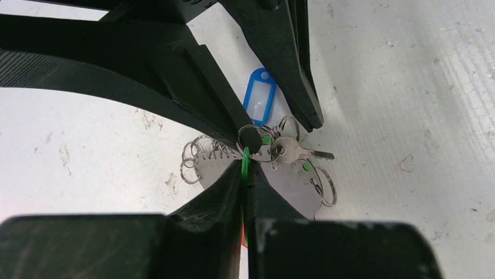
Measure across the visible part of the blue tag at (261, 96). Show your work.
Real span ≈ 2.4 cm
Endpoints: (246, 92), (273, 100)
Apparent span = √((273 - 246)² + (100 - 92)²) = 28 px
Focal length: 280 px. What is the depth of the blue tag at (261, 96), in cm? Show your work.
Distance from the camera = focal length · real span / apparent span = 280 · 2.4 / 28 = 24.0 cm
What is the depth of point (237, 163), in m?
0.14
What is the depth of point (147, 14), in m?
0.11
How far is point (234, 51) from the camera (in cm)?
23.7
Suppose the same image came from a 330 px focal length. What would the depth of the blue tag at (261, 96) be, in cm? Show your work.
Distance from the camera = focal length · real span / apparent span = 330 · 2.4 / 28 = 28.3 cm
